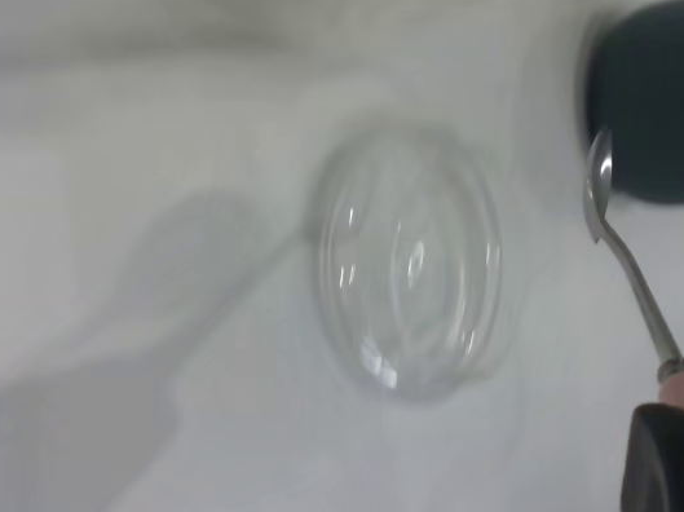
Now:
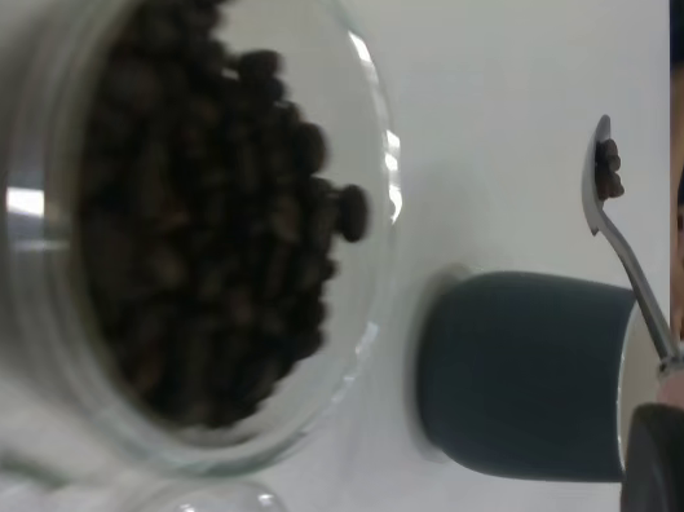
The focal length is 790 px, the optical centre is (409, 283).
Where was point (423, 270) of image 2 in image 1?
[586, 19]
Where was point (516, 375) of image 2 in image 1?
out of view
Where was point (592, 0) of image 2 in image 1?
out of view
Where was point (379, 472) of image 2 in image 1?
[561, 200]
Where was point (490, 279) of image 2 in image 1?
[654, 13]
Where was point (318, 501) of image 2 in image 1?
[509, 205]
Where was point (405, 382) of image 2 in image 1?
[578, 122]
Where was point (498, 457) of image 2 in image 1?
[676, 174]
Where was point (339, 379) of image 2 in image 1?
[517, 99]
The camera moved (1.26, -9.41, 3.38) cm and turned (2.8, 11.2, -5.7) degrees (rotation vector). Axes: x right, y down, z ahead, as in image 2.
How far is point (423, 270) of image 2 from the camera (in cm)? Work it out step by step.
In image 1: (586, 19)
Lens distortion: small
Without the rotation = (586, 19) rotated by (-2.8, -11.2, 5.7) degrees = (450, 78)
Disparity in y = 78 - 270 = -192 px
Pixels from centre = 78 - 283 = -205 px
Depth = (focal length * move down - pixels from centre * move ahead) / disparity = (790 * (-9.41) - (-205) * 3.38) / (-192) = (-7433.9 - (-692.9)) / (-192) = -6741 / (-192) = 35.1 cm
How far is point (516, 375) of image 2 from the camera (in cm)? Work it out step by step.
In image 1: out of view, so can't triangulate
Depth by eye ≈ 31.6 cm
